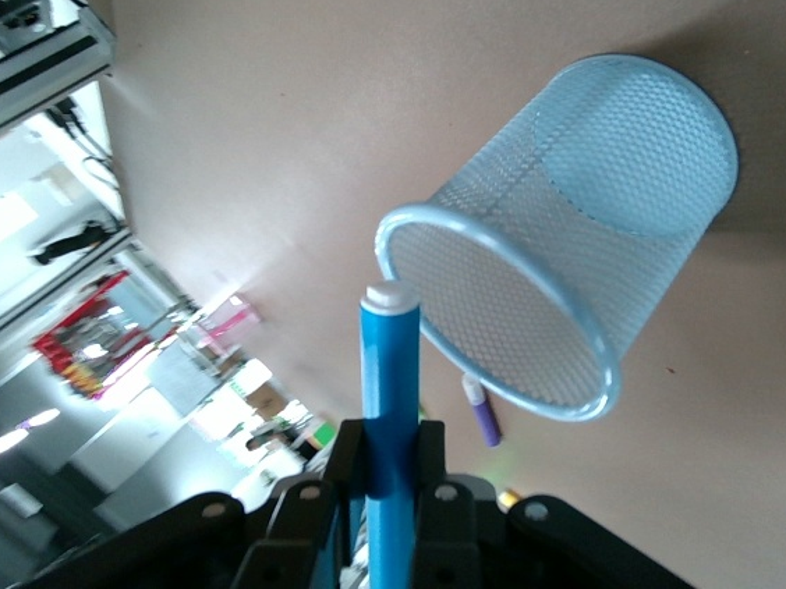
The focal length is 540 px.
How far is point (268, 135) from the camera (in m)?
0.429
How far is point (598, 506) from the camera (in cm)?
52.5
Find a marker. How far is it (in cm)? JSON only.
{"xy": [390, 396], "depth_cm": 13.8}
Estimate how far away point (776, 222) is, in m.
0.188
